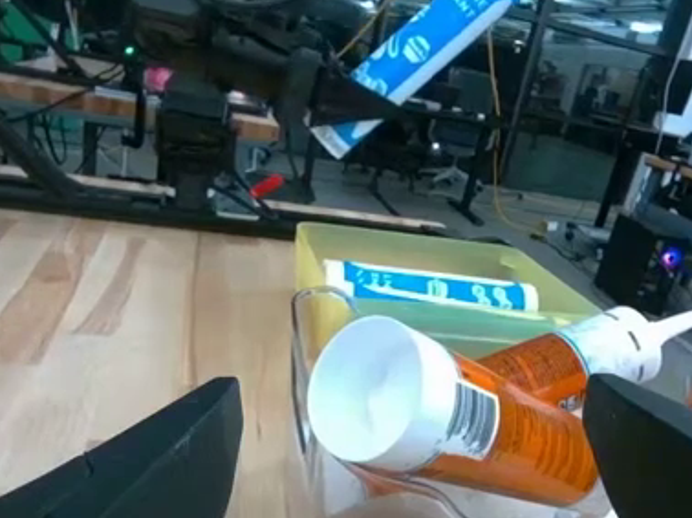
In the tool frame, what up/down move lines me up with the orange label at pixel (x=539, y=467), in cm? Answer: Go 8.4 cm down.
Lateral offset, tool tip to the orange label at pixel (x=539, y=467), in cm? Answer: Should be 5.4 cm to the right.
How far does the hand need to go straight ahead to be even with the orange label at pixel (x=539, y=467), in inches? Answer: 3.8 in more.
